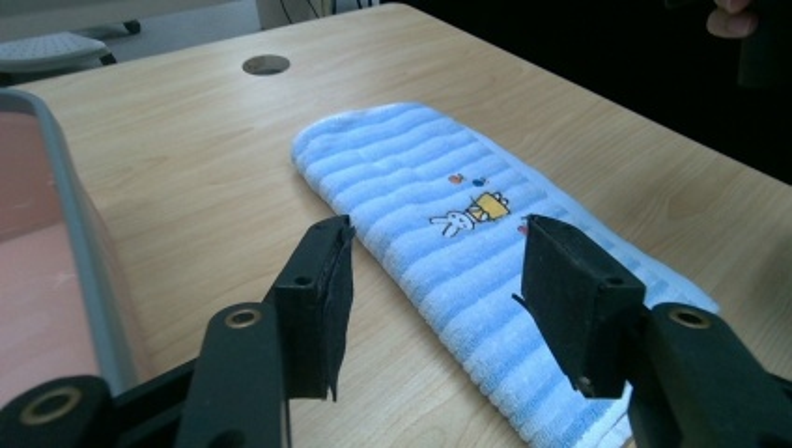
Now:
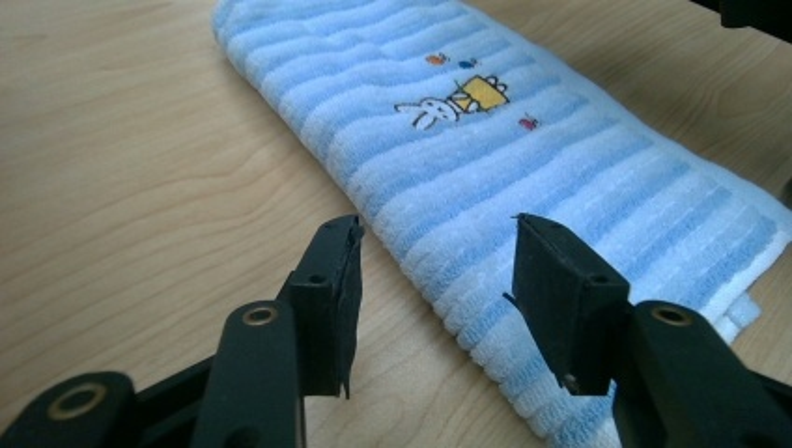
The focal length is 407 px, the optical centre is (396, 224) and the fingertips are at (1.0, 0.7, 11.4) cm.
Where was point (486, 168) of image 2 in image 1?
[495, 265]
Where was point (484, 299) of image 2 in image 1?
[497, 360]
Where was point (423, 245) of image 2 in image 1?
[455, 323]
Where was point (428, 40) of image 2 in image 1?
[449, 163]
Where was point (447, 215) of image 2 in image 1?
[470, 301]
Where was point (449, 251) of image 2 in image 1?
[472, 327]
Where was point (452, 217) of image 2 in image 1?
[474, 303]
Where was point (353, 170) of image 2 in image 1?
[405, 269]
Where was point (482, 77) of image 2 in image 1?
[490, 193]
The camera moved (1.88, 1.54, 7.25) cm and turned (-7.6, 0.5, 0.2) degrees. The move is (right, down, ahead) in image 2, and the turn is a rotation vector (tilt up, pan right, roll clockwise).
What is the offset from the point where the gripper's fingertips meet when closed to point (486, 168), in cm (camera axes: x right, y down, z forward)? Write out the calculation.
Same point in image 1: (495, 265)
Lens distortion: small
Without the rotation = (495, 265) rotated by (7.6, -0.5, -0.2) degrees = (491, 211)
Shift in y = 211 − 168 = 43 px
Pixels from centre = 211 − 224 = -13 px
Depth = (focal length × move down − pixels from centre × move ahead) / shift = (407 × 1.54 − (-13) × 7.25) / 43 = (626.78 − (-94.25)) / 43 = 721.03 / 43 = 16.8 cm
Right of the camera = (x − centre x) × depth / focal length = (486 − 396) × 16.8 / 407 = 3.7 cm
Down from the camera = (y − centre y) × depth / focal length = (168 − 224) × 16.8 / 407 = -2.3 cm
Offset = (right, down, depth) − fingertips = (3.7, -2.3, 16.8) − (1.0, 0.7, 11.4) = (2.7, -3.0, 5.4) cm
If I closed now, would that point be between the fingertips? no
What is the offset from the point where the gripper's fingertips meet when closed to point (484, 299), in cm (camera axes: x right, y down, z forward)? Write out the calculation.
Same point in image 1: (497, 360)
Lens distortion: small
Without the rotation = (497, 360) rotated by (7.6, -0.5, -0.2) degrees = (490, 302)
Shift in x = 490 − 484 = 6 px, too small to triangulate
Depth ≈ 13.2 cm
Right of the camera = (x − centre x) × depth / focal length = (484 − 396) × 13.2 / 407 = 2.9 cm
Down from the camera = (y − centre y) × depth / focal length = (299 − 224) × 13.2 / 407 = 2.4 cm
Offset = (right, down, depth) − fingertips = (2.9, 2.4, 13.2) − (1.0, 0.7, 11.4) = (1.9, 1.7, 1.8) cm
If I closed now, would that point be between the fingertips? no
